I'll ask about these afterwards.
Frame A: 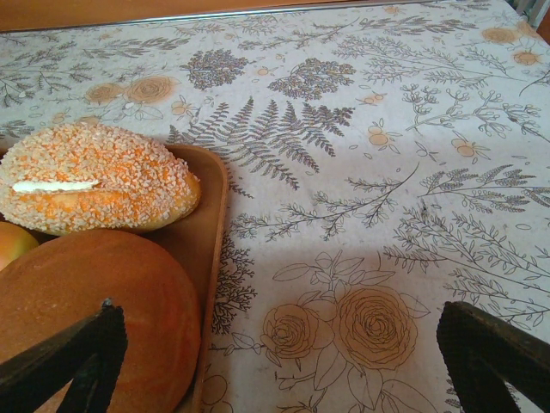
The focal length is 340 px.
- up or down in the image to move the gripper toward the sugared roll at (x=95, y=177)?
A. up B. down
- A.
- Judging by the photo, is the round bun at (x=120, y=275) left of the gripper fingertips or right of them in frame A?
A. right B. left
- B.
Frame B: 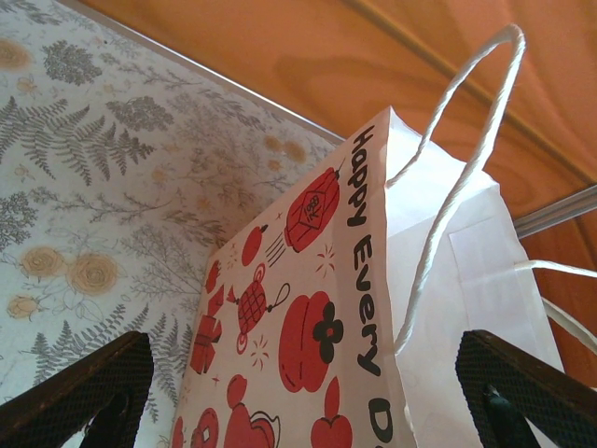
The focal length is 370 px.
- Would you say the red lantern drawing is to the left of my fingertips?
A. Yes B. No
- A.
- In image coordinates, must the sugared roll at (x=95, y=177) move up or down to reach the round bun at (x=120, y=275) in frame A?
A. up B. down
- B.
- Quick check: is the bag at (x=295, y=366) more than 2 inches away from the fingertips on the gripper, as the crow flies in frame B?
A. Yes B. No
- A.
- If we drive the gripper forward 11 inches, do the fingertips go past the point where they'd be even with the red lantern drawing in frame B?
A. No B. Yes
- B.
